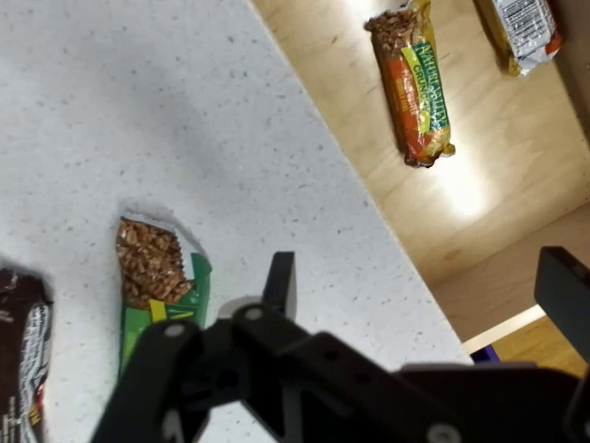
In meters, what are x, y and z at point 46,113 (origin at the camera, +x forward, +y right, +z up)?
(0.227, -0.119, 0.052)

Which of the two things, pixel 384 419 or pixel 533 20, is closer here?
pixel 384 419

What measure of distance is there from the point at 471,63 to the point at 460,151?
0.236 feet

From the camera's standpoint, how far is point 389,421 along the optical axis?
7.1 cm

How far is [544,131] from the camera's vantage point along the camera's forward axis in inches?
14.57

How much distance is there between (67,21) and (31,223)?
0.339ft

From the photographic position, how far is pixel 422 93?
0.34 m

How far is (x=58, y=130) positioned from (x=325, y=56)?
20.9cm

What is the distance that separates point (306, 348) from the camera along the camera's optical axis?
0.303 feet

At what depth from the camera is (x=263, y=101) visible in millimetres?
221

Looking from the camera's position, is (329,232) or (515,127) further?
(515,127)

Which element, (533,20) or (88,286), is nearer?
(88,286)

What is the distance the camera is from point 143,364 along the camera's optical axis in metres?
0.10

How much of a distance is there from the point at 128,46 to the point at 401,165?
24.1 cm

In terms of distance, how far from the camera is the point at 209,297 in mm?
258

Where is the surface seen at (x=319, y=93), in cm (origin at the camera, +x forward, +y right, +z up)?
(36.7, 2.0, 10.5)

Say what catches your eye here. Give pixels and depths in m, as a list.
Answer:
- silvery-backed packet (527, 31): 0.323 m
- orange-and-yellow wrapped granola bar (416, 92): 0.339 m

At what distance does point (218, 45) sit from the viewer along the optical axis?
8.41 inches
